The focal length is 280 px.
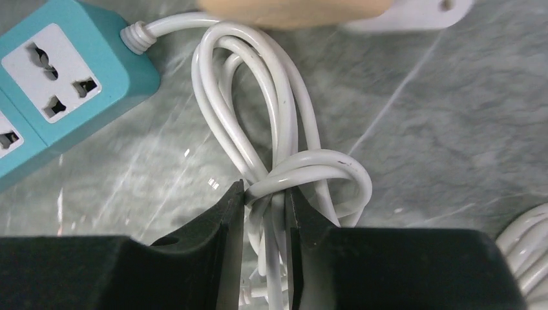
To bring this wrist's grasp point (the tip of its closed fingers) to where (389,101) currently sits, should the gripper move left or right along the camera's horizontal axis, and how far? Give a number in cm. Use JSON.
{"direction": "right", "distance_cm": 6.8}

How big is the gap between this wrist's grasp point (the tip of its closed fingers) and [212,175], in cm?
4.2

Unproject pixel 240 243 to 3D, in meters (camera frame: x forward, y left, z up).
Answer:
(0.123, 0.017, -0.040)

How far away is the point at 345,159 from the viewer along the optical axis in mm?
129

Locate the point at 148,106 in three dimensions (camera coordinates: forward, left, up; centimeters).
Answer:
(16.0, 7.5, 2.7)

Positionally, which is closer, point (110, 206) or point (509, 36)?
point (509, 36)

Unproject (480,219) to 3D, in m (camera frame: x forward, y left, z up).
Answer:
(0.176, -0.128, -0.042)

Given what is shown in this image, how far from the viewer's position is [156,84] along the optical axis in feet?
0.496

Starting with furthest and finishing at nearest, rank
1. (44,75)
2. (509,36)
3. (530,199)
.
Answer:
(530,199)
(509,36)
(44,75)

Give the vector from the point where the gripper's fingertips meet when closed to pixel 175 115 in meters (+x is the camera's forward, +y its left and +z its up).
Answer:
(0.012, 0.054, 0.040)

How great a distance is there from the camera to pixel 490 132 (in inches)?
6.34

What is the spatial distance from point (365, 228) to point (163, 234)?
0.178 m

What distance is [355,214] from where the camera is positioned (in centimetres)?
16.2

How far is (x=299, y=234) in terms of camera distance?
7.9cm

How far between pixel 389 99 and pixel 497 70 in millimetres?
60

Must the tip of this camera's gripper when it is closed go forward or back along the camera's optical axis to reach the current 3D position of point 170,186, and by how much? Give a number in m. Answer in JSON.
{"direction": "forward", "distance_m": 0.024}

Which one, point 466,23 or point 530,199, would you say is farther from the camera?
point 530,199

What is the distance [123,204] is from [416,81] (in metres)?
0.190

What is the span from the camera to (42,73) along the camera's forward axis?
0.414ft

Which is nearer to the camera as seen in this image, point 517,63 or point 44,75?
point 44,75

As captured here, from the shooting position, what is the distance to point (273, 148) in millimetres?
146

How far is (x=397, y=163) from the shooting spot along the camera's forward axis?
0.548ft

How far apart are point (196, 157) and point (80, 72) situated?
70mm

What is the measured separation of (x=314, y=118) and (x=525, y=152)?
0.128m

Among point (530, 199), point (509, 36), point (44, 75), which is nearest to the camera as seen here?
point (44, 75)

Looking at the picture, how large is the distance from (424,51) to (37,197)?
0.815 feet

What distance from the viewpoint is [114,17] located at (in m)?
0.136
